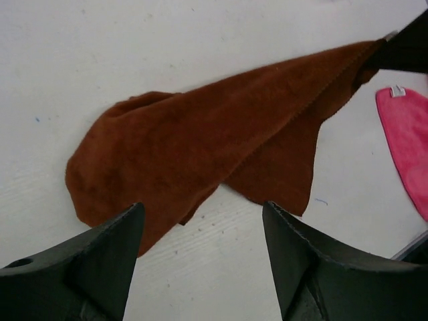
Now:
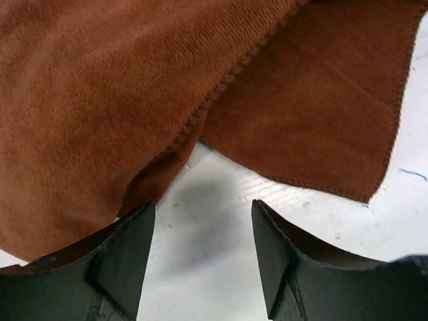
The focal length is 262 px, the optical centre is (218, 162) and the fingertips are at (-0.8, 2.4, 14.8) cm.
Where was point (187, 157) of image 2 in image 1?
[215, 188]
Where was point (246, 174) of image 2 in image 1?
[241, 199]
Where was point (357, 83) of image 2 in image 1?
[293, 153]
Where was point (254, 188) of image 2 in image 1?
[245, 207]
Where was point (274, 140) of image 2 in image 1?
[256, 180]
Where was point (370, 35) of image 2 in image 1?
[298, 130]
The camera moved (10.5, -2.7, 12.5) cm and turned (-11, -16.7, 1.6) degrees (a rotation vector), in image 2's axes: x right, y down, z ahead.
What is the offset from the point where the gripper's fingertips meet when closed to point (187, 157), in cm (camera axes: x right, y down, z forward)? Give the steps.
Match in image 1: (215, 188)
Lens distortion: small
Corrected for the turn = (215, 188) rotated by (11, 16.7, -1.6) degrees = (294, 136)
Disparity in x = 294 - 187 = 107 px
Pixels from centre = 294 - 218 = 76 px
Depth = (focal length * move right - pixels from centre * move ahead) / disparity = (262 * 10.5 - 76 * 12.5) / 107 = (2751 - 950) / 107 = 1801 / 107 = 16.8 cm
Right of the camera = (x - centre x) * depth / focal length = (187 - 218) * 16.8 / 262 = -2.0 cm
Down from the camera = (y - centre y) * depth / focal length = (157 - 162) * 16.8 / 262 = -0.3 cm
Offset = (right, down, depth) - fingertips = (-2.0, -0.3, 16.8) - (-0.8, 2.4, 14.8) = (-1.2, -2.7, 2.0) cm
Between the fingers? no
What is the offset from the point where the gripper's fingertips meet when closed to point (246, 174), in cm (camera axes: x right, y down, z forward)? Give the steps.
Match in image 1: (241, 199)
Lens distortion: small
Corrected for the turn = (241, 199) rotated by (11, 16.7, -1.6) degrees = (322, 147)
Disparity in x = 322 - 246 = 76 px
Pixels from centre = 322 - 218 = 104 px
Depth = (focal length * move right - pixels from centre * move ahead) / disparity = (262 * 10.5 - 104 * 12.5) / 76 = (2751 - 1300) / 76 = 1451 / 76 = 19.1 cm
Right of the camera = (x - centre x) * depth / focal length = (246 - 218) * 19.1 / 262 = 2.0 cm
Down from the camera = (y - centre y) * depth / focal length = (174 - 162) * 19.1 / 262 = 0.9 cm
Offset = (right, down, depth) - fingertips = (2.0, 0.9, 19.1) - (-0.8, 2.4, 14.8) = (2.8, -1.5, 4.3) cm
Between the fingers? no
